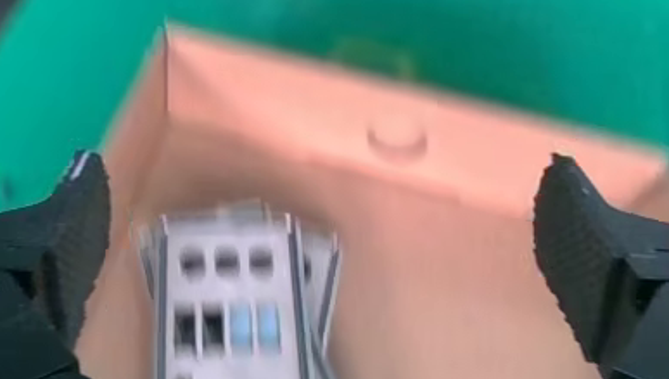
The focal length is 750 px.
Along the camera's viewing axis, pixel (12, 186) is 22.8 centimeters out.
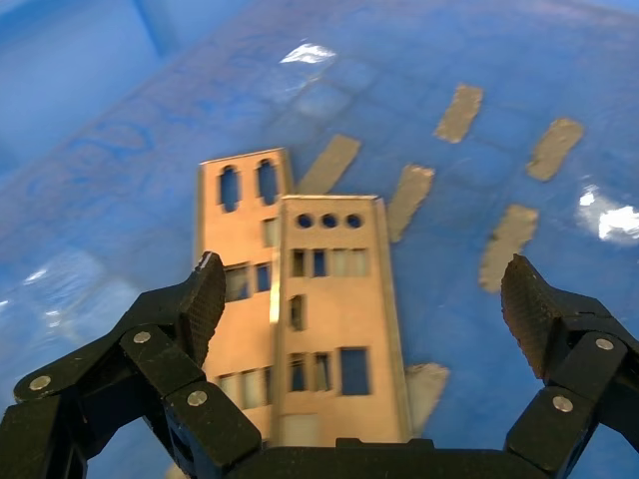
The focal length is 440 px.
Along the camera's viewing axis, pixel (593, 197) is 19.2 centimeters out.
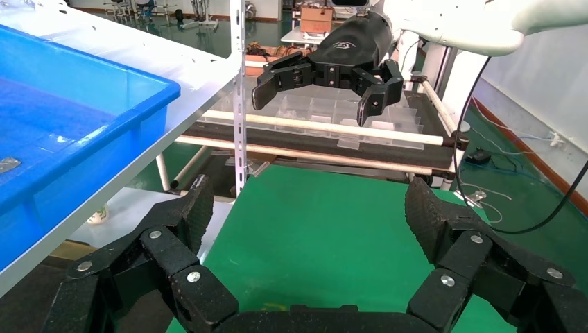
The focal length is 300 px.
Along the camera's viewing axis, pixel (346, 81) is 31.2 centimeters out.
